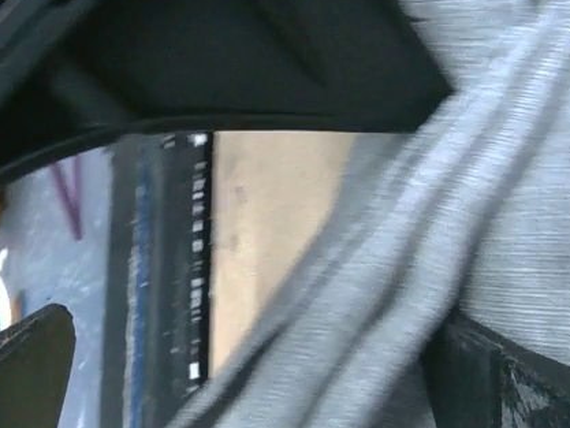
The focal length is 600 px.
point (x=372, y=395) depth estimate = 133 mm.
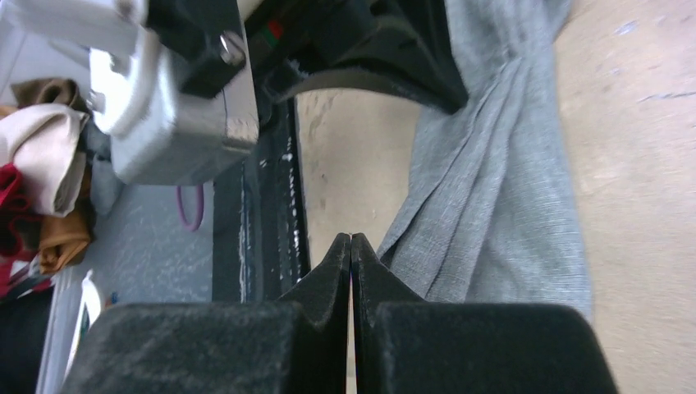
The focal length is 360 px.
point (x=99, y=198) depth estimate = 501 mm.
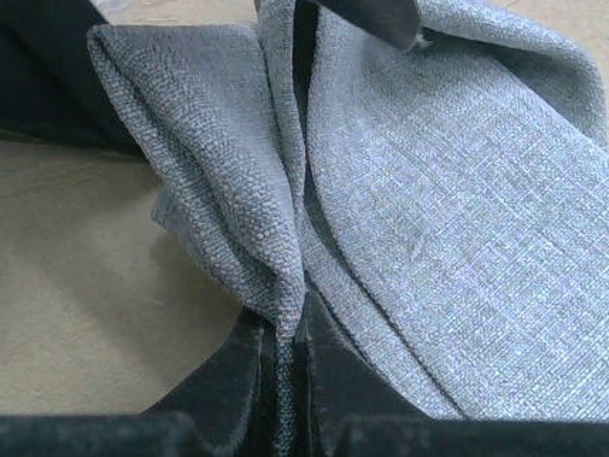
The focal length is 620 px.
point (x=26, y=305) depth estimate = 151 mm.
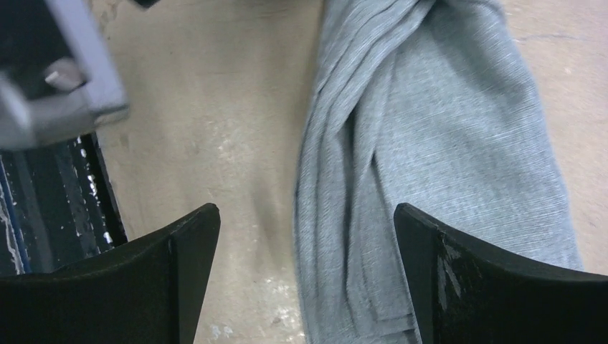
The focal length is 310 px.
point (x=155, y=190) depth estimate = 195 mm.
